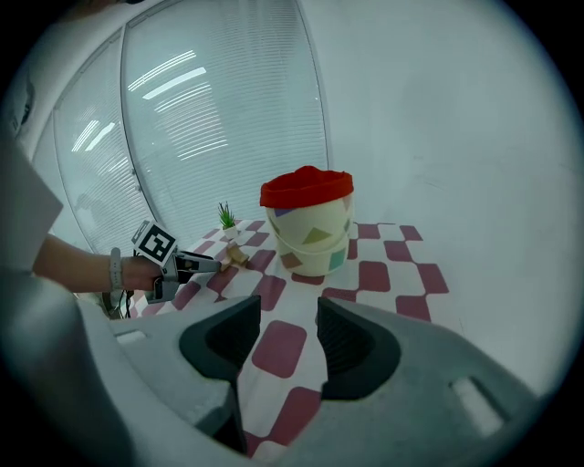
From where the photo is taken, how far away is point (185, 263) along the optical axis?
9.73 inches

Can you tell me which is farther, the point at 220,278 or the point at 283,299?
the point at 220,278

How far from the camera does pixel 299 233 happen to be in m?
0.241

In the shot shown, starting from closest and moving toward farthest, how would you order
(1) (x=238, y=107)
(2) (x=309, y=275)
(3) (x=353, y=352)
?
1. (3) (x=353, y=352)
2. (2) (x=309, y=275)
3. (1) (x=238, y=107)

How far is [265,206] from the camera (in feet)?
0.824

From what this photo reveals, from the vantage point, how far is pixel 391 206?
69.1 centimetres

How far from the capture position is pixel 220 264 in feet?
1.038

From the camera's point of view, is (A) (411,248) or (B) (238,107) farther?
(B) (238,107)

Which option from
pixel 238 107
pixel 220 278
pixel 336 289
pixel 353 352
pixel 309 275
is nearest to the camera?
pixel 353 352

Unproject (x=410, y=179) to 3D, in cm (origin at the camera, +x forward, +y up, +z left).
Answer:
(51.2, 24.7, -57.3)

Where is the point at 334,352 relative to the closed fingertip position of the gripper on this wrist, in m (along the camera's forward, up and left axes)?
(-0.037, -0.025, -0.036)

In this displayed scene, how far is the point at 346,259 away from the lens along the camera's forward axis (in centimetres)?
31.8

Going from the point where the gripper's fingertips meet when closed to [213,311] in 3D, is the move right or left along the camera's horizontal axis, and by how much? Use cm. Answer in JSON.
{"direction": "left", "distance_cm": 3.2}

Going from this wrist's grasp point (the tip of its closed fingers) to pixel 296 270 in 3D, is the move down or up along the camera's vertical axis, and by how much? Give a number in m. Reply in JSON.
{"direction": "down", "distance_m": 0.035}

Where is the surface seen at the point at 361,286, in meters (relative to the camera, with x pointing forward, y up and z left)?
(0.247, -0.112, -0.144)

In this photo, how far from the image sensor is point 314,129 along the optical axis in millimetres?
618

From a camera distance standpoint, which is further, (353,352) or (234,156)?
(234,156)

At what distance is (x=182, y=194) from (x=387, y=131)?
116.6cm

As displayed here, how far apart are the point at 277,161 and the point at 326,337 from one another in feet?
2.445

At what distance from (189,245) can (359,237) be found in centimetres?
99.3

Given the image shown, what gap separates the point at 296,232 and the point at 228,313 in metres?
0.189

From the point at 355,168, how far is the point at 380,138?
22.6cm

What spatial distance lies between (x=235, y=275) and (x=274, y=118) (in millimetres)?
714

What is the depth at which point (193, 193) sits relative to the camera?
0.674 metres

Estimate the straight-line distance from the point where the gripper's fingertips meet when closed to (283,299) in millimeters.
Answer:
170

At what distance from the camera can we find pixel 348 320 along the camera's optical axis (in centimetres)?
6.1

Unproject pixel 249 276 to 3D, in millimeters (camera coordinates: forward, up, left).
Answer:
(321, -113, 99)
